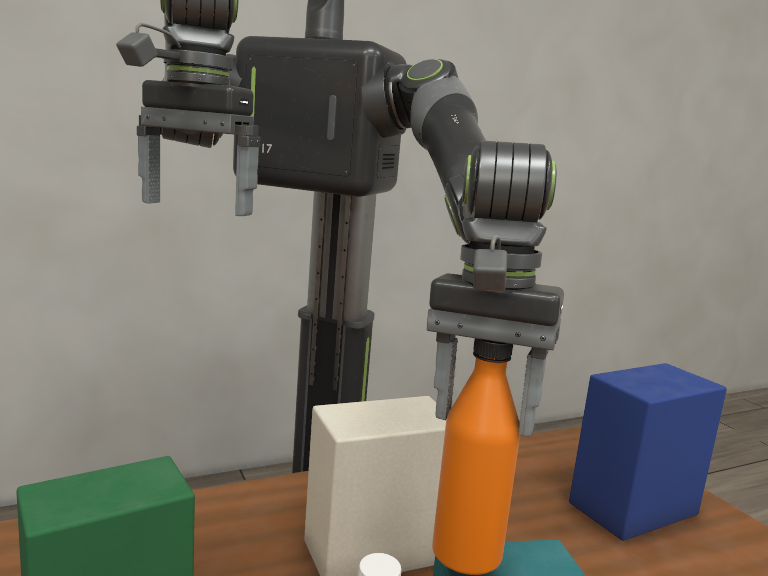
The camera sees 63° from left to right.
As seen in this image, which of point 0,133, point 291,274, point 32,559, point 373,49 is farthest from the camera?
point 291,274

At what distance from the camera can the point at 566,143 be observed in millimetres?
2807

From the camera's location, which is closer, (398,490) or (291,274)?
(398,490)

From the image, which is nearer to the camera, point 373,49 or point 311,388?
point 373,49

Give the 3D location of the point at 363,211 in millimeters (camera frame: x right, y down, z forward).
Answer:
(-44, -165, 1362)

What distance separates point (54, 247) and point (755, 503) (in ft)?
9.244

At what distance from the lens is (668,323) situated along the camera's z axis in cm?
340.7

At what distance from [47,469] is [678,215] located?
9.962 feet

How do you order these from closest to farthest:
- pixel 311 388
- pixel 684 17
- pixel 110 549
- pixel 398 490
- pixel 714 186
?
pixel 110 549
pixel 398 490
pixel 311 388
pixel 684 17
pixel 714 186

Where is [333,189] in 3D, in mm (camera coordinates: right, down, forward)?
(-92, -179, 1151)

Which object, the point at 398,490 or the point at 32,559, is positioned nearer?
the point at 32,559

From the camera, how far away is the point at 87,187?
201.5 centimetres

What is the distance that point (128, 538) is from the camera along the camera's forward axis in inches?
23.84

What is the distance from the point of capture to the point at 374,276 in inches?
100.34

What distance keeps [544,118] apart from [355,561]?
2.332 meters

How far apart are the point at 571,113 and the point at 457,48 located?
64.6 centimetres

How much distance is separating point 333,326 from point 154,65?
3.826 feet

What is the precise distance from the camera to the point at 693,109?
10.156 feet

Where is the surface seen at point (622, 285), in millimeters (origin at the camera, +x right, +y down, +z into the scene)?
(1201, -13, 3181)

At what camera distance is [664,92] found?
2.985m

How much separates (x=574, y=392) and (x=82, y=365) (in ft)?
7.488

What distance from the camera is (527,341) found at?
20.97 inches

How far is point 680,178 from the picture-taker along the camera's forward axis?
10.413ft
